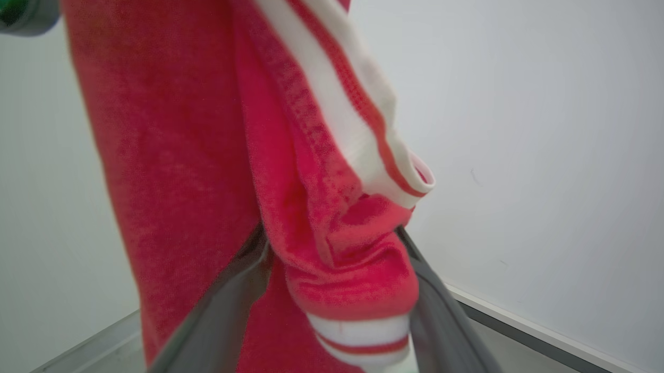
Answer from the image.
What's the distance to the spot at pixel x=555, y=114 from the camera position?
Roughly 38.1 centimetres
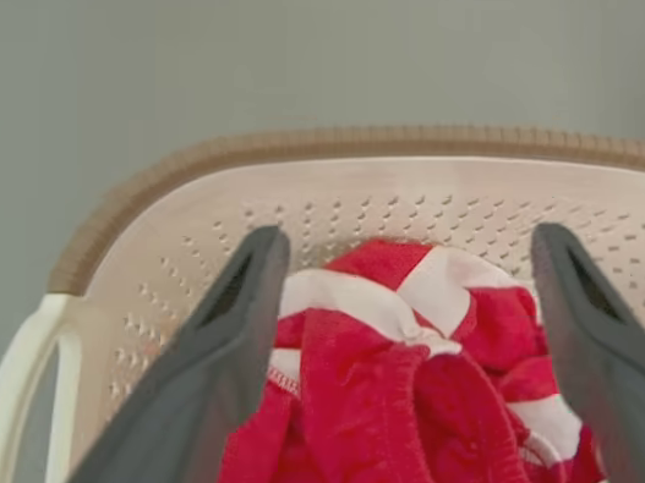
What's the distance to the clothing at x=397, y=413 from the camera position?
Roughly 23.6 centimetres
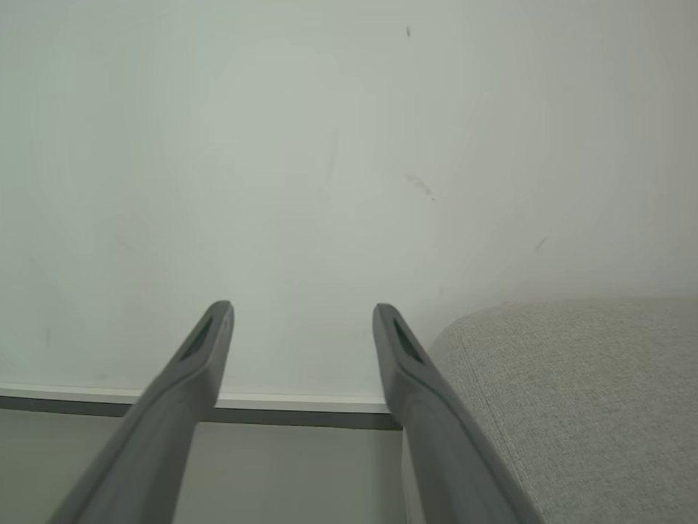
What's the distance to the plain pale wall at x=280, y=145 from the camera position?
Roughly 44.0 centimetres
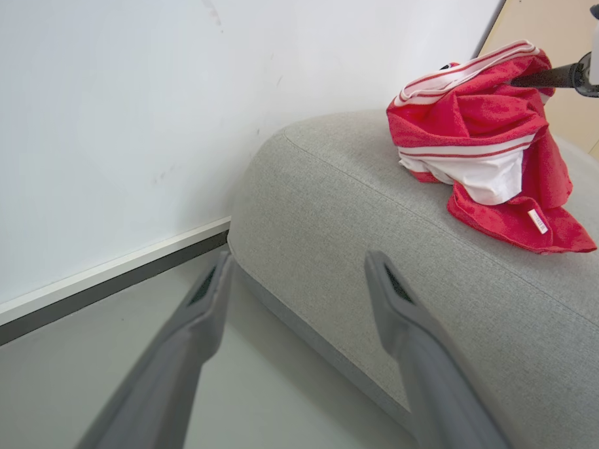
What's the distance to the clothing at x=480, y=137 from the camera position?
Roughly 35.9 centimetres
